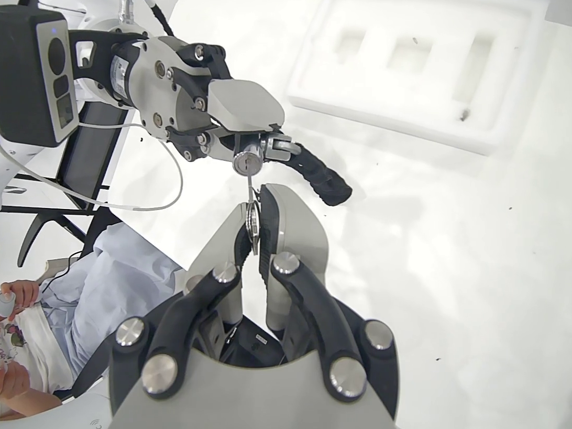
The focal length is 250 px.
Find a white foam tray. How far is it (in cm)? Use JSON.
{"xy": [432, 62], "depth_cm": 33.5}
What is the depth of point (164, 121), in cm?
20.2
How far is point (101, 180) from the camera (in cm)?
101.6
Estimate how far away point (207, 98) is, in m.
0.166
